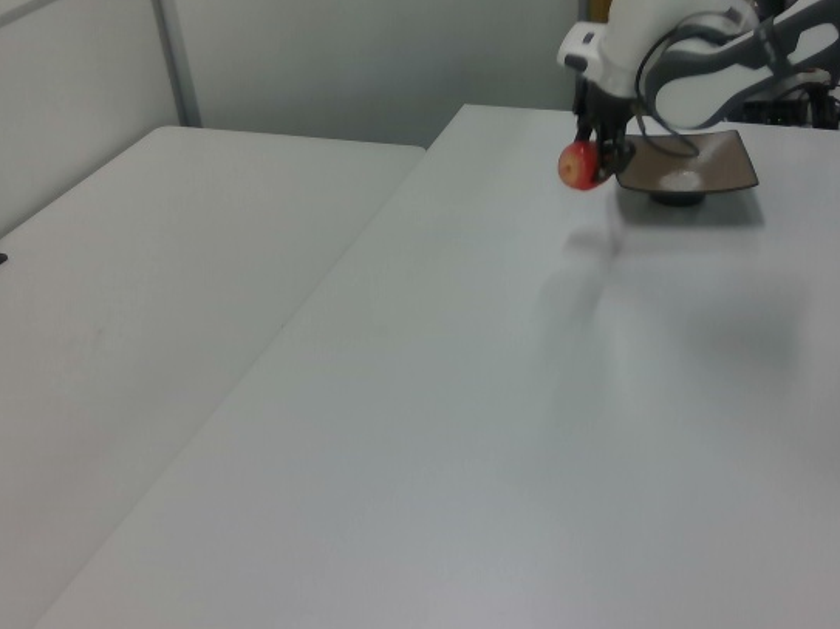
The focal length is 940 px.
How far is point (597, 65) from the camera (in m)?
1.195
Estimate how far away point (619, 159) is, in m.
1.289
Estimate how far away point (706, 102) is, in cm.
105.9
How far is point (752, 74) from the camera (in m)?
1.020
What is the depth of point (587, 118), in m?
1.328
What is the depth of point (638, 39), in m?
1.129
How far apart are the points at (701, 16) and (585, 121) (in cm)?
26.4
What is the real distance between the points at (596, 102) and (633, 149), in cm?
8.4
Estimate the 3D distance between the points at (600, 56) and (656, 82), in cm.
13.5
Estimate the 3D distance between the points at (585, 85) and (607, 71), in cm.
13.6
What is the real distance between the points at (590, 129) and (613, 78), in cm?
18.6
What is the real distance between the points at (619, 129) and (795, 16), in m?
0.331
